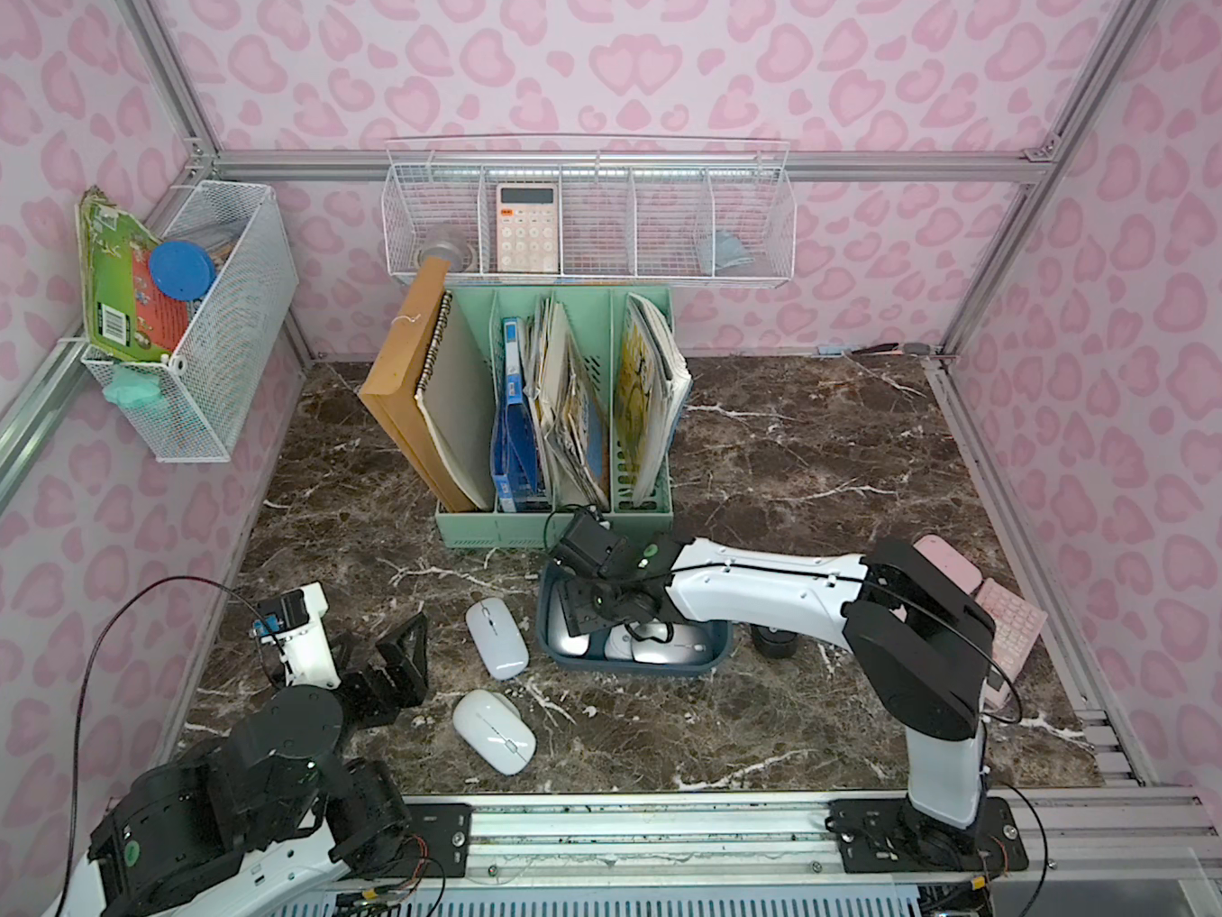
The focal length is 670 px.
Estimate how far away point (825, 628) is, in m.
0.516
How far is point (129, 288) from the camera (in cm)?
73.3
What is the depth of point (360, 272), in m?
1.136
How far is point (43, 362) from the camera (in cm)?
68.4
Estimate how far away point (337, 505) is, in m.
1.040
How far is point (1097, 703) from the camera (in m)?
0.873
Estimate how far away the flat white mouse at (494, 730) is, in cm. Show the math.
Edges: (470, 754), (518, 707)
Actual span ≈ 7.7 cm
Span in pixels = √((518 − 470)² + (754 − 707)²) = 67 px
Depth = focal length × actual span ÷ span in pixels = 670 × 7.7 ÷ 67 = 77.0 cm
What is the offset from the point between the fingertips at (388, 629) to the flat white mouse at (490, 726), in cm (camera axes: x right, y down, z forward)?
8.8, 14.9, 10.8
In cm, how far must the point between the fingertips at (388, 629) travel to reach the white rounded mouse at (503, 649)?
22.7
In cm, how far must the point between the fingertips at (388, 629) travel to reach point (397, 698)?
9.5
